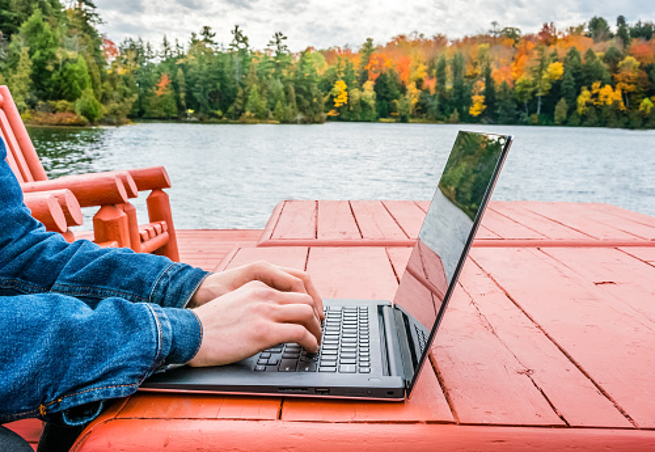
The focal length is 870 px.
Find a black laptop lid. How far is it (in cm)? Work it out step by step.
Position in the image: (451, 231)
Opposite edges: (409, 391), (485, 134)
Size in the image = √((485 − 409)² + (391 − 134)²) = 268 px
True size ≈ 24.5 cm
Depth = focal length × true size ÷ size in the image = 870 × 24.5 ÷ 268 = 79.5 cm
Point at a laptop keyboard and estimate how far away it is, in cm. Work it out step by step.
Position in the image: (333, 346)
Opposite edges: (256, 370), (368, 332)
Size in the image = √((368 − 256)² + (370 − 332)²) = 118 px
True size ≈ 10.7 cm
Depth = focal length × true size ÷ size in the image = 870 × 10.7 ÷ 118 = 78.9 cm
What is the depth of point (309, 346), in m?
0.753
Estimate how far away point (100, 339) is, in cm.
68.5
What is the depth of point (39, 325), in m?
0.678
